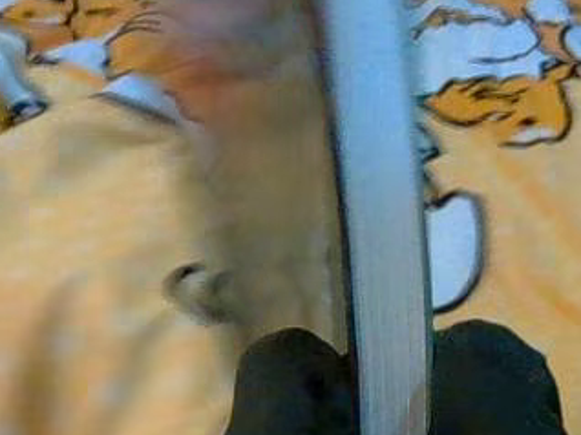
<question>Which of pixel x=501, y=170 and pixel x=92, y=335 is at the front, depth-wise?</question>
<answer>pixel x=92, y=335</answer>
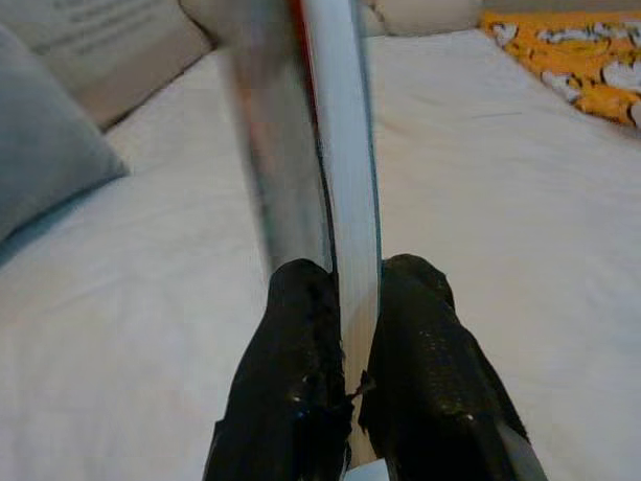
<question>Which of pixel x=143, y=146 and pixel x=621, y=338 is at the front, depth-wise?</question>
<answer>pixel x=621, y=338</answer>
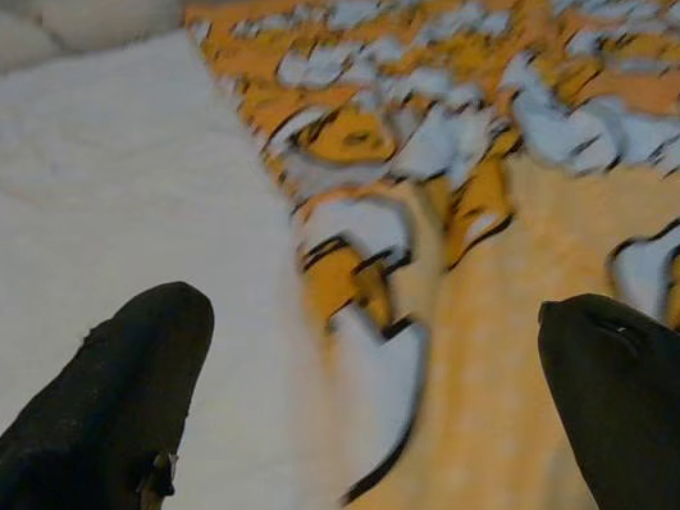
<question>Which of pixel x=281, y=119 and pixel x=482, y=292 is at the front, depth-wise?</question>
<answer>pixel x=482, y=292</answer>
